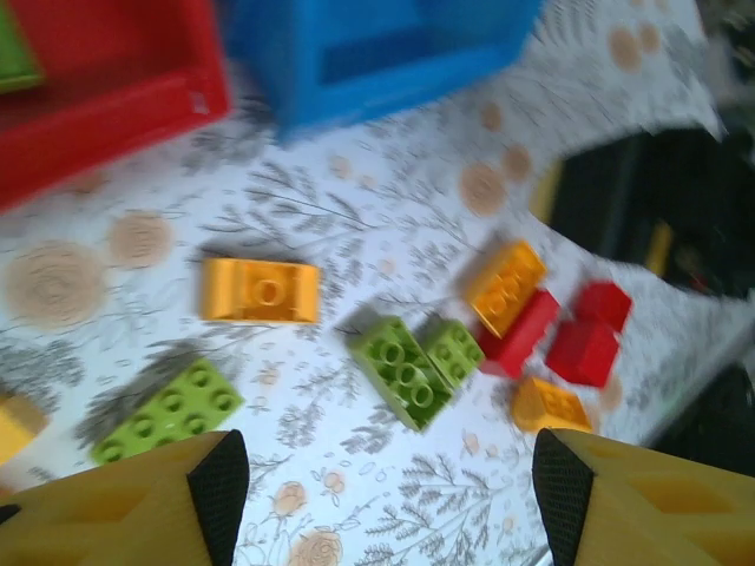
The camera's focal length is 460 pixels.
finger alignment to the red plastic bin seen at <132, 67>: Left: 0.13 m, up: 0.07 m
the red studded plastic brick seen at <583, 353> lateral offset from jaws: Right: 0.14 m
jaw tips to the lime green lego seen at <392, 359> forward along the gripper's pointing direction: 0.15 m
remaining stroke from the jaw tips to the floral table cover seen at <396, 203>: 0.22 m
TCP advance needed to reach the red studded plastic brick seen at <583, 353>: 0.20 m
